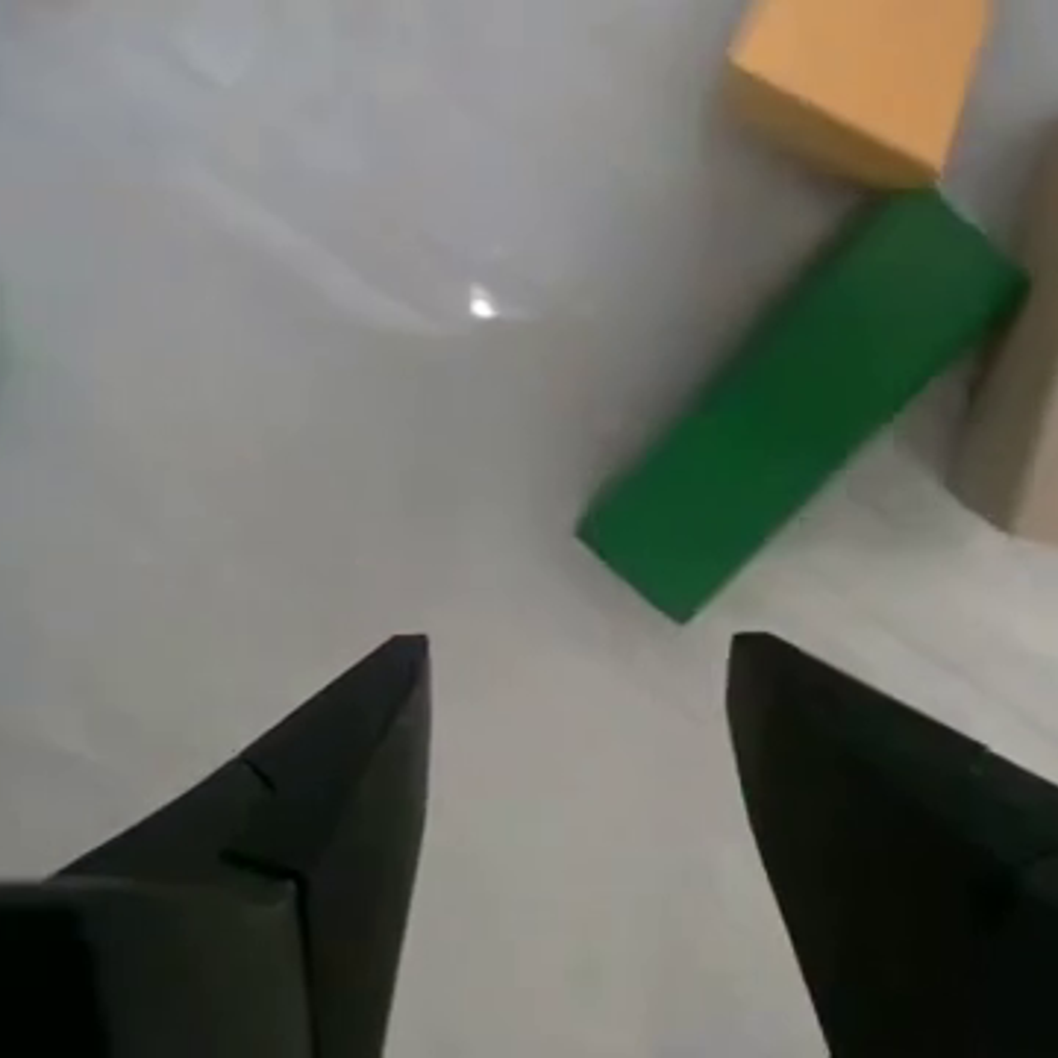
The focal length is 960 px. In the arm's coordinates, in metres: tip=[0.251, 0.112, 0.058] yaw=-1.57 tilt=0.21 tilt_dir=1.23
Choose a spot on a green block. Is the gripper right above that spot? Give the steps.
Green block: at (912, 289)
Where the gripper would land: (636, 547)
Offset right in the picture ≈ 0.039 m
Offset up in the picture ≈ 0.042 m
Picture right, in the arm's axes = (cos(yaw), sin(yaw)) = (cos(-1.57), sin(-1.57)) = (0.001, -1.000)
Picture up, in the arm's axes = (-sin(yaw), cos(yaw)) = (1.000, 0.001)
Move = offset right · picture right + offset up · picture up = 0.039 · (0.001, -1.000) + 0.042 · (1.000, 0.001) = (0.042, -0.039) m
New position = tip + move = (0.251, 0.112) + (0.042, -0.039) = (0.293, 0.073) m
Distance to move = √(0.042² + (-0.039)²) = 0.057 m
Lined up (within 0.02 m)? 0.057 ≥ 0.02, so no
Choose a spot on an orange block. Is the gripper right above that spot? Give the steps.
Orange block: at (853, 69)
Where the gripper would land: (636, 547)
Offset right in the picture ≈ 0.026 m
Offset up in the picture ≈ 0.070 m
Picture right, in the arm's axes = (cos(yaw), sin(yaw)) = (cos(-1.57), sin(-1.57)) = (0.001, -1.000)
Picture up, in the arm's axes = (-sin(yaw), cos(yaw)) = (1.000, 0.001)
Move = offset right · picture right + offset up · picture up = 0.026 · (0.001, -1.000) + 0.070 · (1.000, 0.001) = (0.070, -0.026) m
New position = tip + move = (0.251, 0.112) + (0.070, -0.026) = (0.321, 0.086) m
Distance to move = √(0.070² + (-0.026)²) = 0.075 m
Lined up (within 0.02 m)? 0.075 ≥ 0.02, so no
